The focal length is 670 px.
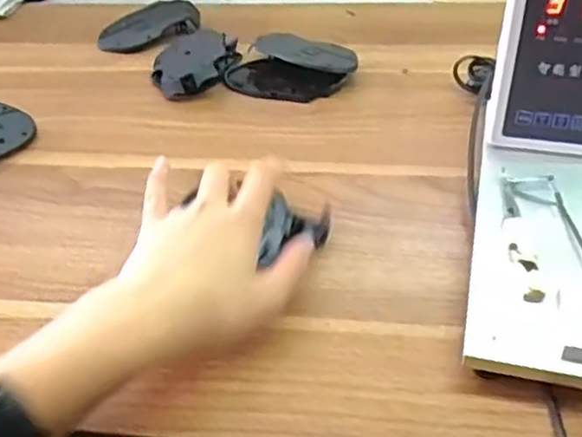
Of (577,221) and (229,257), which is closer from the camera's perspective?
(229,257)

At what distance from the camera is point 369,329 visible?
1.372 ft

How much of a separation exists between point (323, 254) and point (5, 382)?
0.226 meters

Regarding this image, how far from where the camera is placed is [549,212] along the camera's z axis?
1.489ft

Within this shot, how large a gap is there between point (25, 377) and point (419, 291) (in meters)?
0.249

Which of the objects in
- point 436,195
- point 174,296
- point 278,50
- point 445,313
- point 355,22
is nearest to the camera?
point 174,296

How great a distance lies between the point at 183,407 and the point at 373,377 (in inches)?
4.34

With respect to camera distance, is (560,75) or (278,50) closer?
(560,75)

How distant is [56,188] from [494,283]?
34.7 centimetres

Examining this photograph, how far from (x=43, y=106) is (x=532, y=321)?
1.546ft

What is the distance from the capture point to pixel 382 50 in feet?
2.332

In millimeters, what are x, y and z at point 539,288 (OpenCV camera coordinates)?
(143, 40, 393)

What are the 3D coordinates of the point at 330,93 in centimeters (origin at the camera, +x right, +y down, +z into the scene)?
(3.7, -11.7, 62.8)

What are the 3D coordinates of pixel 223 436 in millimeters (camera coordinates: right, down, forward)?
(-37, 119, 366)

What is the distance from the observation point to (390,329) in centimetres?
41.7

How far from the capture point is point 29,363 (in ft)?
1.030

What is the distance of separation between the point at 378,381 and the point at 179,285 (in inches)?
4.99

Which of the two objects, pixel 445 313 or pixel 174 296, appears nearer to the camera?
pixel 174 296

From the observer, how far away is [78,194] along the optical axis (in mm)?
536

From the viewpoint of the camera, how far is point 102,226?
0.511 metres

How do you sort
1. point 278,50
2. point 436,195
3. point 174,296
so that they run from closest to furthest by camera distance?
point 174,296
point 436,195
point 278,50

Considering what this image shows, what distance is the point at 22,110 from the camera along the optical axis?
2.007 ft

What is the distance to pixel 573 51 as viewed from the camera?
17.99 inches
